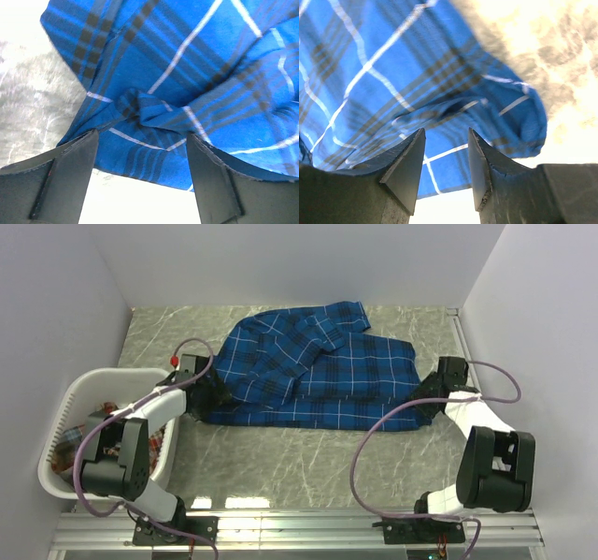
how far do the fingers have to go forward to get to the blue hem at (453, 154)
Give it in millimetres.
About 8 millimetres.
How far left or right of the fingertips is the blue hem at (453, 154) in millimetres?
Estimate: 6 millimetres to the right.
